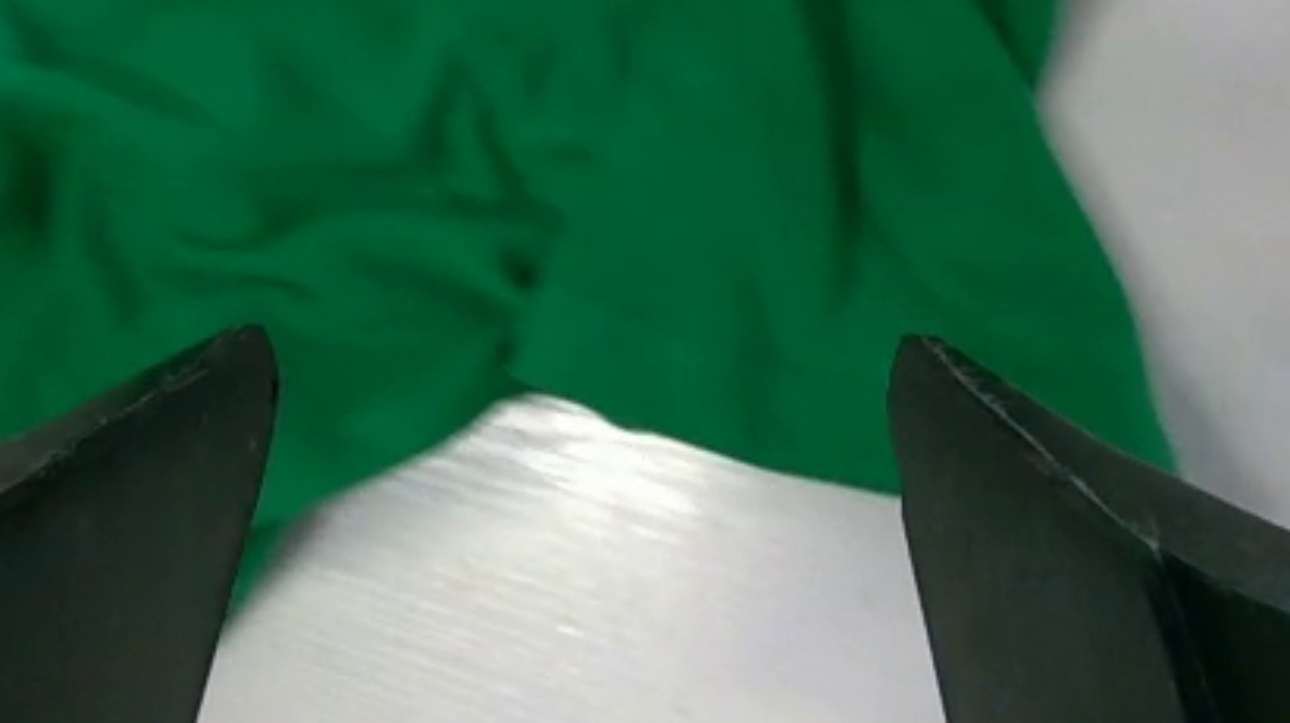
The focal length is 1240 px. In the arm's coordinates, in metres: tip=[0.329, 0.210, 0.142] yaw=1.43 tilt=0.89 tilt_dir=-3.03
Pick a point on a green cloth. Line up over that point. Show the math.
Green cloth: pixel (508, 54)
Where the gripper would land: (769, 279)
Gap right in the picture: about -0.058 m
Gap up in the picture: about 0.049 m
Picture right, in the arm's axes = (cos(yaw), sin(yaw)) = (cos(1.43), sin(1.43)) = (0.140, 0.990)
Picture up, in the arm's axes = (-sin(yaw), cos(yaw)) = (-0.990, 0.140)
Move = gap right * picture right + gap up * picture up = -0.058 * (0.140, 0.990) + 0.049 * (-0.990, 0.140) = (-0.057, -0.051) m
Goal = tip + move = (0.329, 0.210) + (-0.057, -0.051) = (0.272, 0.159) m
Length of the move = sqrt((-0.057)^2 + (-0.051)^2) = 0.076 m
Lined up before moving (within 0.02 m)? 0.076 >= 0.02, so no
